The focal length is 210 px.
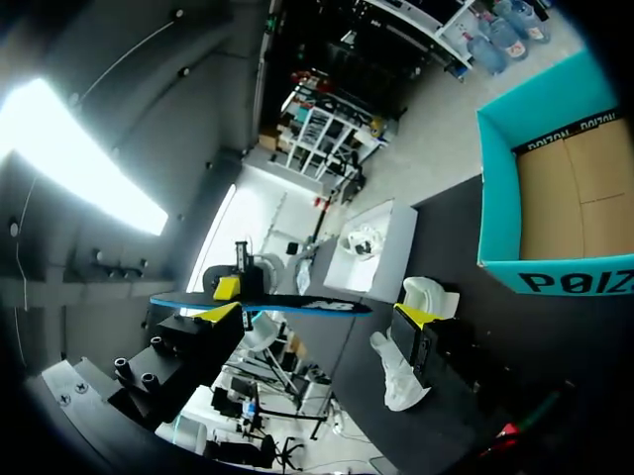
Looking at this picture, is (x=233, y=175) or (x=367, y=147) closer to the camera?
(x=367, y=147)

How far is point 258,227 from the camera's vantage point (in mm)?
4934

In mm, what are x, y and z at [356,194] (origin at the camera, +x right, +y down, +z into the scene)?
(703, -730, 3868)

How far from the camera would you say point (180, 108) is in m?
2.376

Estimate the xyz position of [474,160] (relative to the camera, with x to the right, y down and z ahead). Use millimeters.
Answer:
(1253, -585, 1279)

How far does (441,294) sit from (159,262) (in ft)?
17.211

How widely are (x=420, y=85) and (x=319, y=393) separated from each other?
4561mm

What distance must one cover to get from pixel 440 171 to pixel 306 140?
3014 mm

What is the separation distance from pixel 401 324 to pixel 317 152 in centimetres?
450.0

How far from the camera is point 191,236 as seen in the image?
4.459 meters

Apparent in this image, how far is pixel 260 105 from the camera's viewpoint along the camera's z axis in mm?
3766

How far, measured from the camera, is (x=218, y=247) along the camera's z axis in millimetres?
4644

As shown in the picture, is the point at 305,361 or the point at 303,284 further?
the point at 305,361

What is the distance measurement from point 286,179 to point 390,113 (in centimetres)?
307.0

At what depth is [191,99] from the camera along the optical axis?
98.01 inches

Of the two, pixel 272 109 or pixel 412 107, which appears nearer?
pixel 412 107

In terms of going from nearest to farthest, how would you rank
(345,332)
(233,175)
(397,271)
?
(397,271), (345,332), (233,175)

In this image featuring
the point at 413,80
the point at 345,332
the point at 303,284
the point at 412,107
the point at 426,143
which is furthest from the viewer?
the point at 413,80

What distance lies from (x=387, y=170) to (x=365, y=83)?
2.489m

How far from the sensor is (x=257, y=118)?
4152 mm

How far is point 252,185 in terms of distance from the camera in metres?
5.066

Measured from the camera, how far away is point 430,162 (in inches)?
74.84

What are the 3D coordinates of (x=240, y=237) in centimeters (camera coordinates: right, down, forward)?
(-187.9, 11.5, 479.0)
